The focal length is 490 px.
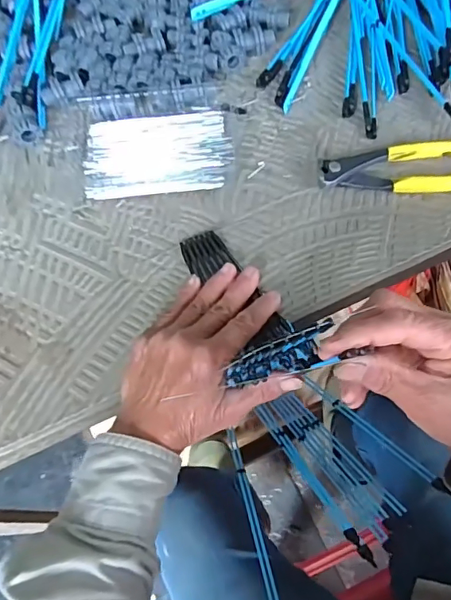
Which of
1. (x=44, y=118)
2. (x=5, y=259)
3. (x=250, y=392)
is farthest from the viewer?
(x=44, y=118)

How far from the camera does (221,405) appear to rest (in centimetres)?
33.3

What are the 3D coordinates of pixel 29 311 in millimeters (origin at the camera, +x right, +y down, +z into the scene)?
(-149, 13, 416)

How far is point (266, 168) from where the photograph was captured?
17.63 inches

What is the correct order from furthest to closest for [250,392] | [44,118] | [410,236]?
[44,118] > [410,236] > [250,392]

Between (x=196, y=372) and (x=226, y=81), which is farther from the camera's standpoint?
(x=226, y=81)

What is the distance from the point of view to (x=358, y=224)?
0.410 m

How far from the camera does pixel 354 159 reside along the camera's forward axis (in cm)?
42.0

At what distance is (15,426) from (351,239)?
0.292 metres

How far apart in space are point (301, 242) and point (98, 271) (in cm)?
16.5

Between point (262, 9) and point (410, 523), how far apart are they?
1.698 ft

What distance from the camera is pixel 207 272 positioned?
407 millimetres

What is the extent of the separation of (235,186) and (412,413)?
25.9 cm

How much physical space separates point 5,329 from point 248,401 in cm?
20.3

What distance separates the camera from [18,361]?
39.8 cm

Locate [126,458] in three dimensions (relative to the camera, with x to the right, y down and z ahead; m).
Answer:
(-0.062, 0.103, 0.321)

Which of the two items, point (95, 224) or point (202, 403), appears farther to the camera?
point (95, 224)

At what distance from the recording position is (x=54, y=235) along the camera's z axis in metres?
0.446

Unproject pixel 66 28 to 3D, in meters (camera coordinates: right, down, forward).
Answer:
(-0.141, -0.247, 0.526)

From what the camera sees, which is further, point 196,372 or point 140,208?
point 140,208

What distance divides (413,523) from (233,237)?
32.4 cm

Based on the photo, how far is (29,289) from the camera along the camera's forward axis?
427 millimetres

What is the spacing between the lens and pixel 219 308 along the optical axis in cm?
37.3
